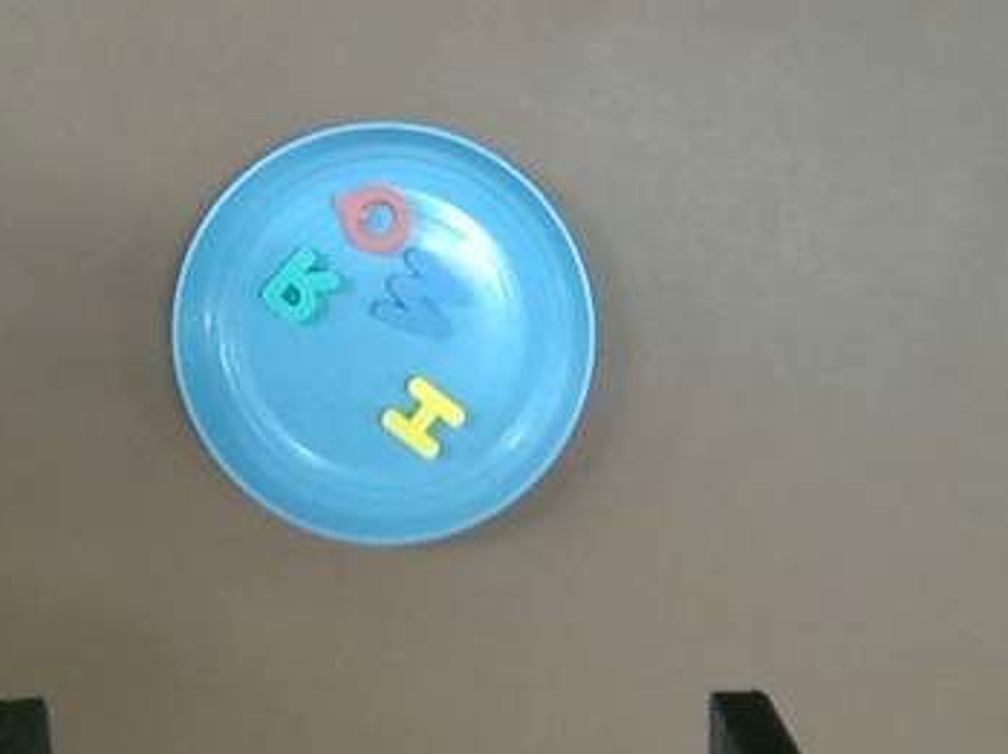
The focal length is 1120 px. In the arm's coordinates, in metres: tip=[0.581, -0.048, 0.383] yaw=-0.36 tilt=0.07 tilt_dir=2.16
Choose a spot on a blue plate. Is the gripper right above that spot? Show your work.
Blue plate: pixel (382, 299)
Going straight down, the gripper lands at: (474, 370)
Error right in the picture ≈ -0.043 m
Error up in the picture ≈ 0.035 m
Picture right, in the arm's axes = (cos(yaw), sin(yaw)) = (cos(-0.36), sin(-0.36)) = (0.936, -0.352)
Picture up, in the arm's axes = (-sin(yaw), cos(yaw)) = (0.352, 0.936)
Move = error right * picture right + error up * picture up = -0.043 * (0.936, -0.352) + 0.035 * (0.352, 0.936) = (-0.028, 0.048) m
New position = tip + move = (0.581, -0.048) + (-0.028, 0.048) = (0.553, 0.000) m
Length of the move = sqrt((-0.028)^2 + 0.048^2) = 0.056 m
Lined up (within 0.02 m)? 0.056 >= 0.02, so no
